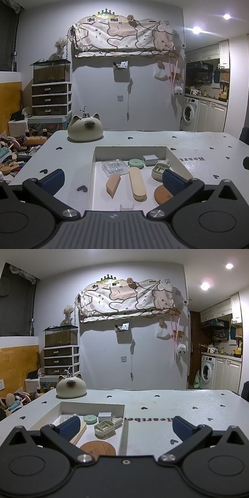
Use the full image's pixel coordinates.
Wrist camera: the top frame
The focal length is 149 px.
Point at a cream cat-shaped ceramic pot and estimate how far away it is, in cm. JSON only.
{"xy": [84, 129], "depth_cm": 66.1}
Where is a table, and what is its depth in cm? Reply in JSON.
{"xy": [203, 147], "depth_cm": 63.7}
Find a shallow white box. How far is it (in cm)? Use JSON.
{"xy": [177, 159], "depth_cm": 43.9}
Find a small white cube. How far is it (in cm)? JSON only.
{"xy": [150, 159], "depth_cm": 48.9}
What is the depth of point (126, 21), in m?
1.082
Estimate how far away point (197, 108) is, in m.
2.615
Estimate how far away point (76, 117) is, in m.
0.671
